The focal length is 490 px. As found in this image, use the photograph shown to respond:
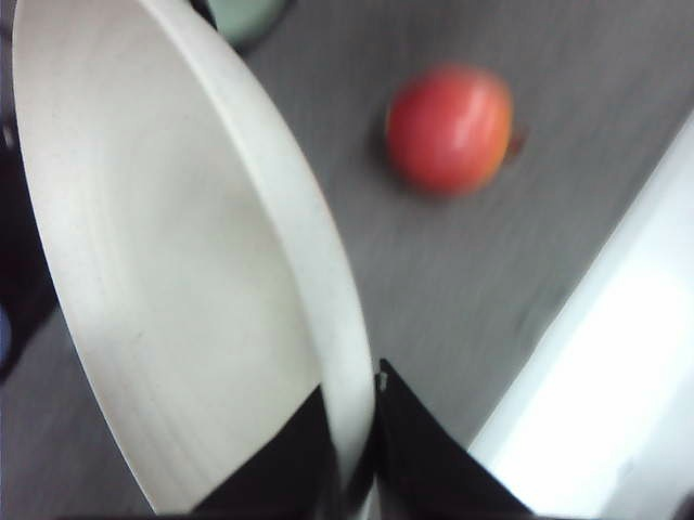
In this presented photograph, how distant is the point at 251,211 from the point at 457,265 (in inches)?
9.32

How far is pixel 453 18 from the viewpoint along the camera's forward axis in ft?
1.283

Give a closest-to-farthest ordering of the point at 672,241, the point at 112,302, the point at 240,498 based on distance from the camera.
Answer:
1. the point at 240,498
2. the point at 112,302
3. the point at 672,241

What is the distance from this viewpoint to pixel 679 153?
0.360 m

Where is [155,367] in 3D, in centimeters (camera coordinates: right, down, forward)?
(-8.6, 4.6, 20.7)

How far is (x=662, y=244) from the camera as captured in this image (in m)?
0.346

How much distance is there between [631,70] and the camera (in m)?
0.374

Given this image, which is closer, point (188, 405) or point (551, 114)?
point (188, 405)

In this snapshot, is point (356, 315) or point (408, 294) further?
point (408, 294)

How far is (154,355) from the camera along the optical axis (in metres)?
0.206

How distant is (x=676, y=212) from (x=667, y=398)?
12.8 cm

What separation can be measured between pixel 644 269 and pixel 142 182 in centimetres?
32.4

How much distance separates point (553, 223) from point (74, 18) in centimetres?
30.8

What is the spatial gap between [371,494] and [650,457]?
290 mm

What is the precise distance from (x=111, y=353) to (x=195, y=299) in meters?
0.082

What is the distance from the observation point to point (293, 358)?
0.465 ft

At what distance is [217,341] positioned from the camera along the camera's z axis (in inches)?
6.66

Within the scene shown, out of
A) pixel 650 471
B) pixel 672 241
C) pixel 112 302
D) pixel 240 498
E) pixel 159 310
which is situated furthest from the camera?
pixel 672 241

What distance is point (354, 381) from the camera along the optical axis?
90mm

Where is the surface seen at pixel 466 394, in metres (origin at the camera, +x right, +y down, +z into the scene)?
(0.072, 0.092, 0.333)

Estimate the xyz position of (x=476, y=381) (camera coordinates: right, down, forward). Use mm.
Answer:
(78, 83, 335)

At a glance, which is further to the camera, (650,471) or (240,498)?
(650,471)

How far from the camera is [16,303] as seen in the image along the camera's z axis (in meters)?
0.349
